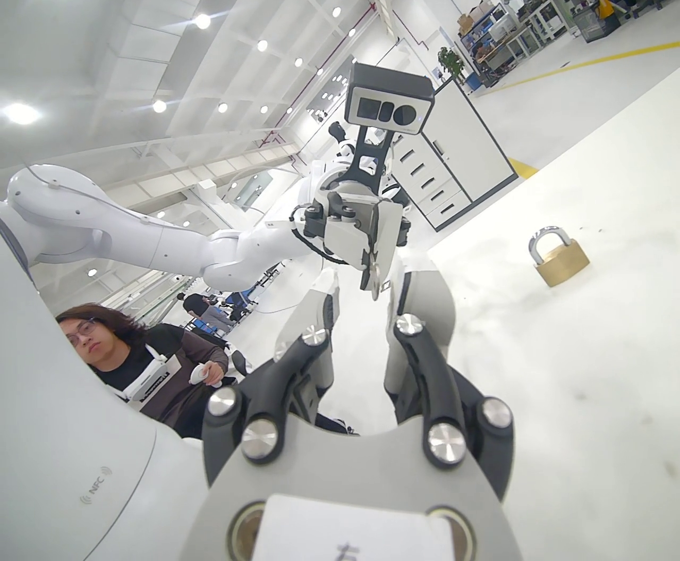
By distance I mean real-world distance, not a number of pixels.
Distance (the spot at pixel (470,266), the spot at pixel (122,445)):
54 centimetres
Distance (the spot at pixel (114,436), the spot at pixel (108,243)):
30 centimetres
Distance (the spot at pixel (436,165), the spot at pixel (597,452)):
234 centimetres
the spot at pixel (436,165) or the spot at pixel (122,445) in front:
the spot at pixel (122,445)
